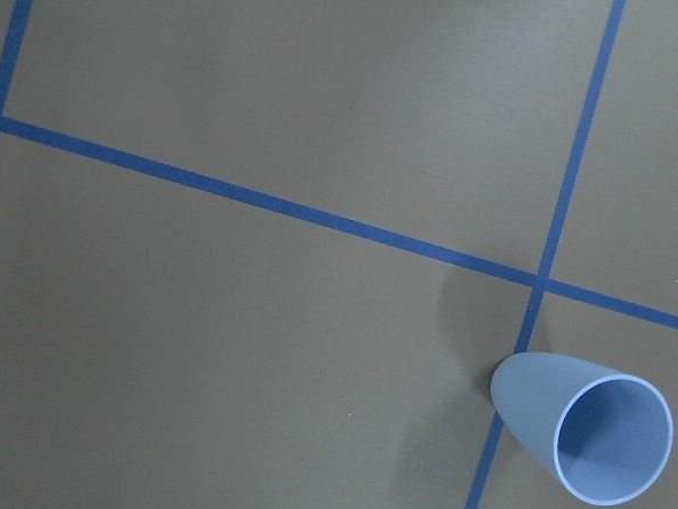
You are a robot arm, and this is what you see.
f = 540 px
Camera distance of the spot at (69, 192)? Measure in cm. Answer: 35.1 cm
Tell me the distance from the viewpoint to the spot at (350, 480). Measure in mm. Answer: 399 mm
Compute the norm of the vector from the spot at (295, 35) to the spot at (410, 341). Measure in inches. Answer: 9.2 in
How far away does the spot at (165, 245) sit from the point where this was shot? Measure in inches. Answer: 14.3 in
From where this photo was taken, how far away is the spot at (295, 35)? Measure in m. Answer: 0.369 m
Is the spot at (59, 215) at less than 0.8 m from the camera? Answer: yep
